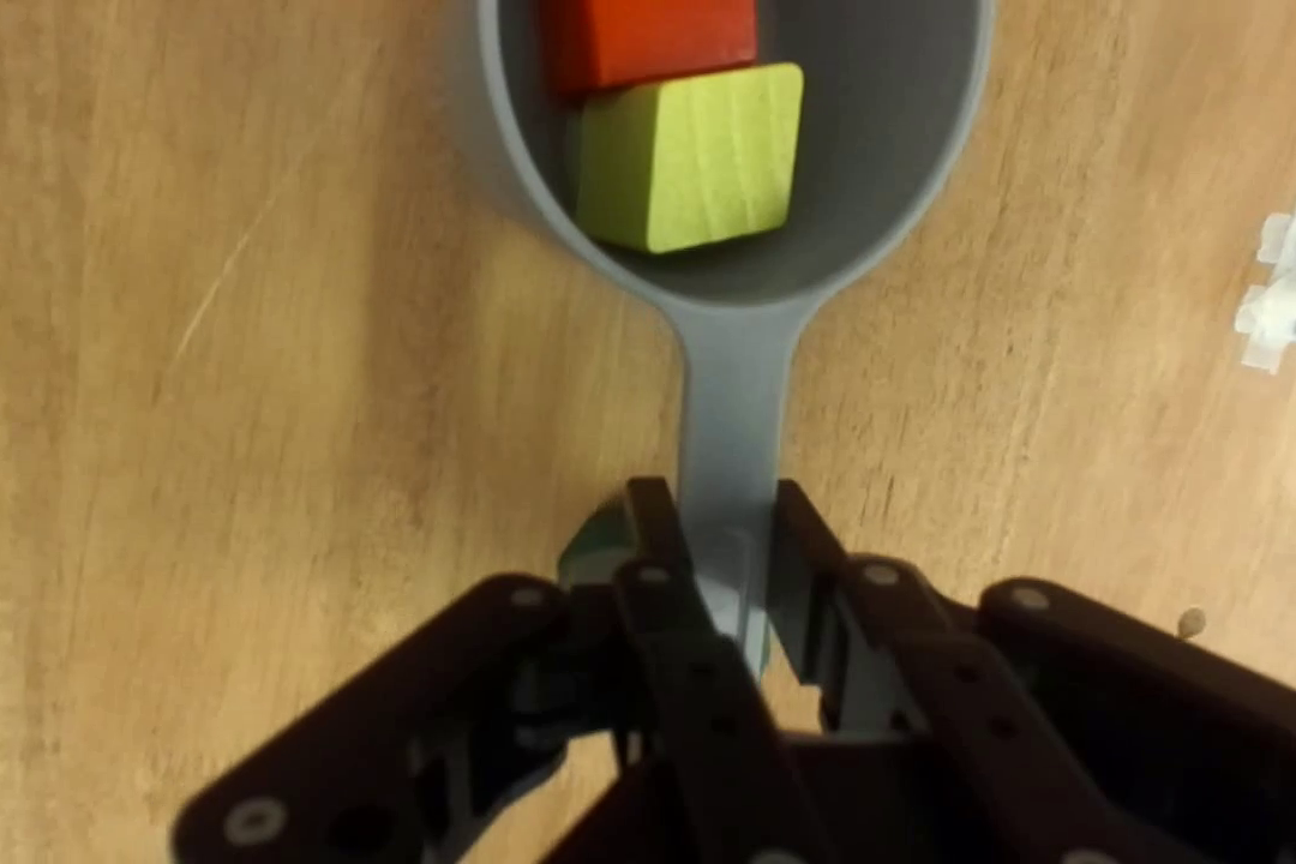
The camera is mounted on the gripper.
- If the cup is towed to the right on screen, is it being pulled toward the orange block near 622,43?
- No.
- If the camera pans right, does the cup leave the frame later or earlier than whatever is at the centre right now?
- Later.
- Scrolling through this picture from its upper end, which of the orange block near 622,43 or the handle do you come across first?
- The orange block.
